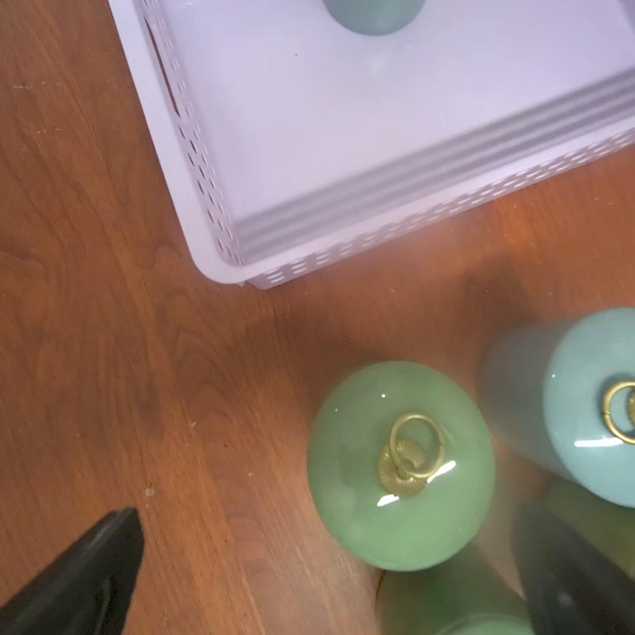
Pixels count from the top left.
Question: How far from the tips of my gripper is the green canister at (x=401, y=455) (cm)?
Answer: The green canister at (x=401, y=455) is 7.0 cm away.

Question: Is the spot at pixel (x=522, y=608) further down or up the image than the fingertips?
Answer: In the image, the spot at pixel (x=522, y=608) appears further down.

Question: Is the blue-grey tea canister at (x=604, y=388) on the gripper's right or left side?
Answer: I'm going with right.

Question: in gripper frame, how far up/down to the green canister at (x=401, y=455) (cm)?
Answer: Shift 3.8 cm down.

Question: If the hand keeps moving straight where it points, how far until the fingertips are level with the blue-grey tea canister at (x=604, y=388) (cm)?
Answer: Approximately 6.9 cm.

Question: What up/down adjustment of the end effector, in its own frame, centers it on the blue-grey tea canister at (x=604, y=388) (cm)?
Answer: Move 2.2 cm down.

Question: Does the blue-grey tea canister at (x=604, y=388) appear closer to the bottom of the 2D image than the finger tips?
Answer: No.

